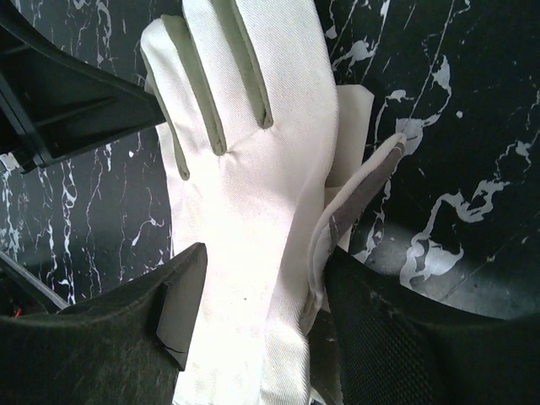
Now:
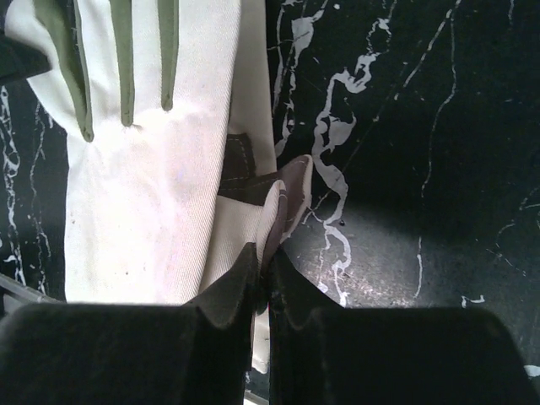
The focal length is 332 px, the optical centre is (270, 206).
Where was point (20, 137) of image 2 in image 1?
[79, 173]
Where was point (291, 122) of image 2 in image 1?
[377, 233]
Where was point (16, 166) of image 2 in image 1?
[73, 199]
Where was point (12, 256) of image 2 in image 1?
[65, 280]
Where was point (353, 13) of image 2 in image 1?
[478, 125]
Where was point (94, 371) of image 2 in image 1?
on the gripper
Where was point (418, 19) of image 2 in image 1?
out of view
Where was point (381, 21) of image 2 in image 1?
[517, 143]
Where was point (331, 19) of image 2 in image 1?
[446, 127]
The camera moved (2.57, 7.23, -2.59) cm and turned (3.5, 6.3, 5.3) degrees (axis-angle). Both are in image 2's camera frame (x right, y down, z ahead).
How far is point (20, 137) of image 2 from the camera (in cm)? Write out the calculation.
In image 1: (79, 173)
Lens distortion: small
With the camera's turn undone = (79, 173) rotated by (-3.5, -6.3, -5.3) degrees = (26, 212)
Disparity in y = 212 − 137 = 75 px
Pixels from centre = 212 − 206 = 6 px
Depth = (focal length × move down − pixels from centre × move ahead) ÷ disparity = (332 × 7.23 − 6 × (-2.59)) ÷ 75 = (2400.36 − (-15.54)) ÷ 75 = 2415.9 ÷ 75 = 32.2 cm
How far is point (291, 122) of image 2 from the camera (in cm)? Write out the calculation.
In image 1: (377, 233)
Lens distortion: small
With the camera's turn undone = (377, 233) rotated by (-3.5, -6.3, -5.3) degrees = (341, 244)
Disparity in y = 244 − 122 = 122 px
Pixels from centre = 244 − 206 = 38 px
Depth = (focal length × move down − pixels from centre × move ahead) ÷ disparity = (332 × 7.23 − 38 × (-2.59)) ÷ 122 = (2400.36 − (-98.42)) ÷ 122 = 2498.78 ÷ 122 = 20.5 cm
